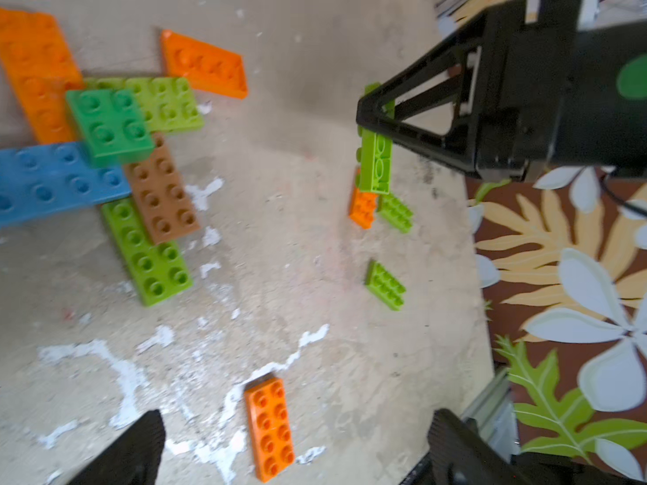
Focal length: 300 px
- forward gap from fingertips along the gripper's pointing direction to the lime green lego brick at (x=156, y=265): 4.1 in
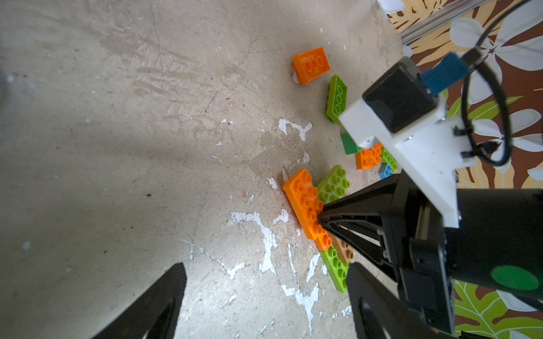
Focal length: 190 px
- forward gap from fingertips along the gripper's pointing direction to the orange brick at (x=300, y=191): 3.8 in
